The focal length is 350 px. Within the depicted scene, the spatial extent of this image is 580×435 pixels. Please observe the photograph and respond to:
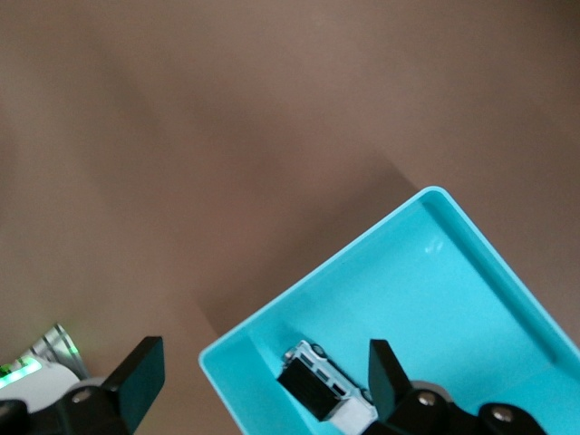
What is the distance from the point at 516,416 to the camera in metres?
0.09

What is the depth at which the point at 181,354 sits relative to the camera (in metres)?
0.52

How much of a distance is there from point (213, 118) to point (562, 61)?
412 mm

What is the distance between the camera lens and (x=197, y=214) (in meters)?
0.51

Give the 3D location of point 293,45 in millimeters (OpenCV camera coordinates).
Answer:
(1, -224, 451)

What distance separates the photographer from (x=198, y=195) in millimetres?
503

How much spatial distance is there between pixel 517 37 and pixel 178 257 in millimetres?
503

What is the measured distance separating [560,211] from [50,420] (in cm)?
44.6

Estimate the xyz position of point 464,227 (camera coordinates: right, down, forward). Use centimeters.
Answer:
(16.1, 0.8, 32.7)

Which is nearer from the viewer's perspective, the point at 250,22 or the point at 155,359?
the point at 155,359

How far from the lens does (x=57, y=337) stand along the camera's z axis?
60.5 centimetres

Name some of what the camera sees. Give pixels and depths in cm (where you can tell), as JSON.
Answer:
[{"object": "bin", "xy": [489, 263]}, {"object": "jeep", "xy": [326, 391], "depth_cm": 40.7}]

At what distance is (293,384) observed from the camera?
416 millimetres

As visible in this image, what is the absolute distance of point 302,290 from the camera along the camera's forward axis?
1.503ft

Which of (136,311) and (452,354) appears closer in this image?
(452,354)

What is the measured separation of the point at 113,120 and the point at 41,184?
0.19 meters

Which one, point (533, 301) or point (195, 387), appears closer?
point (533, 301)

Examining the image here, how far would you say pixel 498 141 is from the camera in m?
0.38
